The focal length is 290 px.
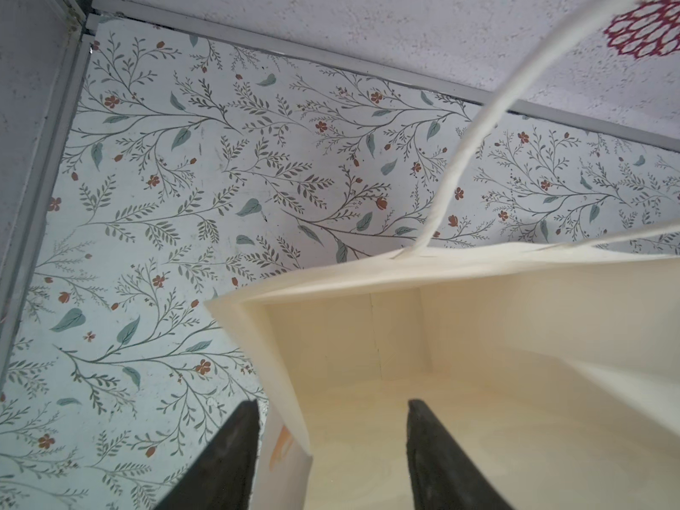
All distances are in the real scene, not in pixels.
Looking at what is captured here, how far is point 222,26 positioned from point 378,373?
18.76 inches

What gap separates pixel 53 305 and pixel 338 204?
0.34 metres

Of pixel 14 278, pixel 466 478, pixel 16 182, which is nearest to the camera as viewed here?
pixel 466 478

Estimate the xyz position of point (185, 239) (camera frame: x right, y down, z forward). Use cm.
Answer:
(-18.6, -1.8, 33.8)

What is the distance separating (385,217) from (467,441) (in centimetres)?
25.7

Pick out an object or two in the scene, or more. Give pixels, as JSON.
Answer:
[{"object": "paper bag", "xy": [521, 318]}]

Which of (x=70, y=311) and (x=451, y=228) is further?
(x=451, y=228)

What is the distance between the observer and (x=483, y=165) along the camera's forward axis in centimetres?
43.0

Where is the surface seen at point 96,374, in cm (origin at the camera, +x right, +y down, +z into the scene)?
(-26.5, 12.2, 30.4)

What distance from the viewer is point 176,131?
35.3 cm

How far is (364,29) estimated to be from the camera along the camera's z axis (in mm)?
394

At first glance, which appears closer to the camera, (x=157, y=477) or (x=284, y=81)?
(x=157, y=477)

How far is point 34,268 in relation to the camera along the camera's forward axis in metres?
0.31

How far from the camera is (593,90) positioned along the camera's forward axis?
0.47 metres

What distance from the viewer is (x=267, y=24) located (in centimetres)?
39.2

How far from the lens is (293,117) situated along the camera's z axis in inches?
15.11

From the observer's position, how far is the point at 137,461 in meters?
0.30

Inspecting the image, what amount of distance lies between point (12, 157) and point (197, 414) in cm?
36.9
